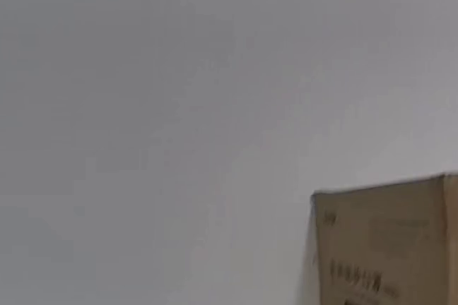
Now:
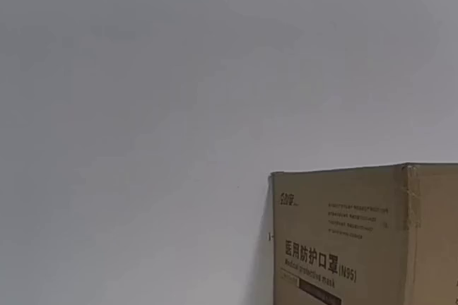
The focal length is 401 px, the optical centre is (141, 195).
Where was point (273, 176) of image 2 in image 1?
[316, 196]
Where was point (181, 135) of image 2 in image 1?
[219, 160]
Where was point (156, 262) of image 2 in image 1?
[200, 288]
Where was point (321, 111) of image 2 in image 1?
[359, 127]
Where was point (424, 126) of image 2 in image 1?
out of view
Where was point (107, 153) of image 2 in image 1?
[147, 182]
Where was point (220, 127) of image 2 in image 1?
[258, 150]
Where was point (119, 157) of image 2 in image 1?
[159, 185]
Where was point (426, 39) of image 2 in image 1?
out of view
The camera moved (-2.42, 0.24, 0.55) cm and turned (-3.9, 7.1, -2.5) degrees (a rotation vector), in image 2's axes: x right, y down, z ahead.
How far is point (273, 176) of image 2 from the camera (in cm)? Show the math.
In image 1: (316, 196)
Lens distortion: too large to triangulate
Depth by eye ≈ 114.2 cm
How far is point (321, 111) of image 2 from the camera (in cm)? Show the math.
In image 1: (359, 127)
Lens distortion: too large to triangulate
Depth by eye ≈ 115.2 cm
